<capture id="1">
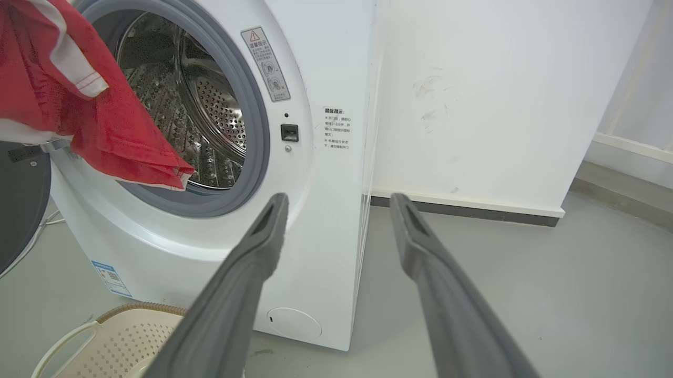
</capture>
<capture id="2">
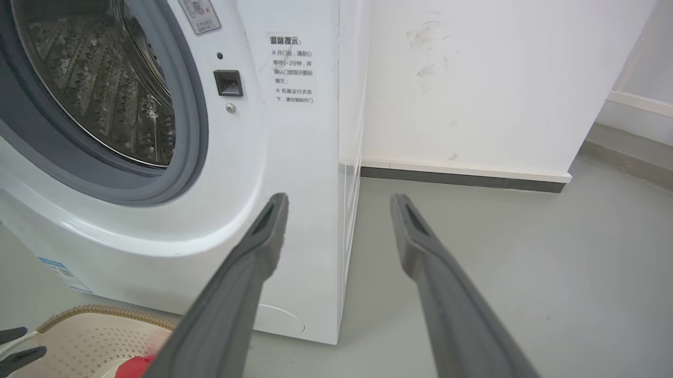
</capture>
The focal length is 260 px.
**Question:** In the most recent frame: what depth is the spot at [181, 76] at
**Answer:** 228 mm or so.

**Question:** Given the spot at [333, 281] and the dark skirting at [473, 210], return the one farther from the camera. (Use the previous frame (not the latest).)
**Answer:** the dark skirting at [473, 210]

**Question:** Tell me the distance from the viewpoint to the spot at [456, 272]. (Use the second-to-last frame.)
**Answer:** I'd say 73 mm.

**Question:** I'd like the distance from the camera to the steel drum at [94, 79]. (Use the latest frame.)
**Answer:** 526 mm.

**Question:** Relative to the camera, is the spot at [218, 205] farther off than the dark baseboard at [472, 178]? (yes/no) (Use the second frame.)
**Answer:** No.

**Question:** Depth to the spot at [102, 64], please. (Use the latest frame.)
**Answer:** It's 544 mm away.

